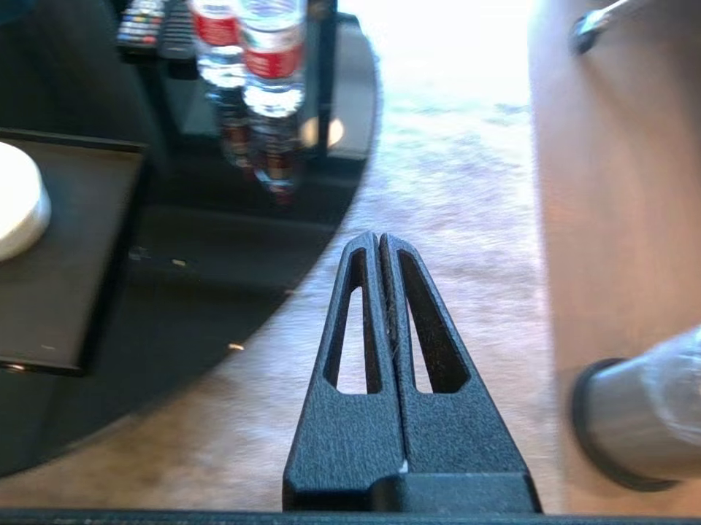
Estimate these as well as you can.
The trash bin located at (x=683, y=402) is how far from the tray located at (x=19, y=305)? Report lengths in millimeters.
761 millimeters
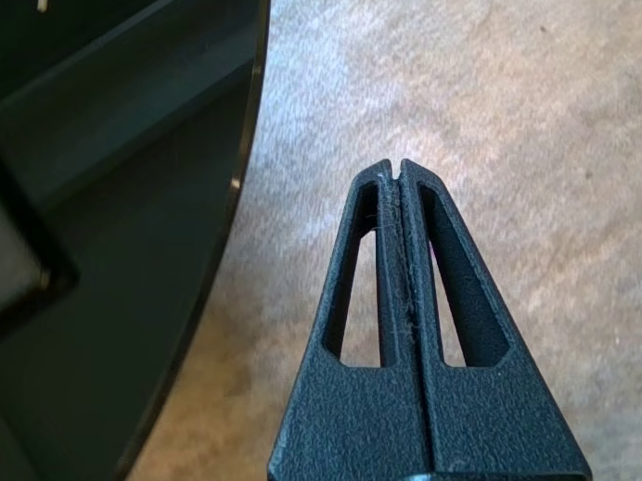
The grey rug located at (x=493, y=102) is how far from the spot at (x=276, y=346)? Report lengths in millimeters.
385 millimeters
